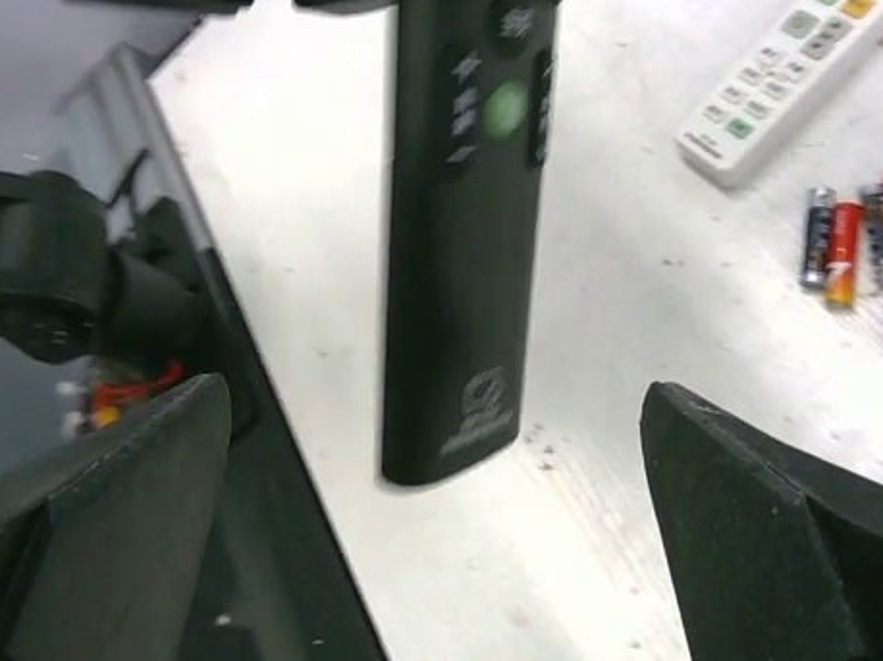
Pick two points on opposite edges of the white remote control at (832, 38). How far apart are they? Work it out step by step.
True size ≈ 3.8 cm
Edge pixels: (796, 3), (857, 62)
Size in pixels = √((857 - 796)² + (62 - 3)²) = 85 px
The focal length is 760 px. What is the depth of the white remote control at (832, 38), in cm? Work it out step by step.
Depth = focal length · true size / size in pixels = 760 · 3.8 / 85 = 34.0 cm
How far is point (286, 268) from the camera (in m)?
0.467
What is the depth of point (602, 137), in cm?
38.5
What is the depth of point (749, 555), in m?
0.099
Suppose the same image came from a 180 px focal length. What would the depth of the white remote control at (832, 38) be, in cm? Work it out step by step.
Depth = focal length · true size / size in pixels = 180 · 3.8 / 85 = 8.0 cm
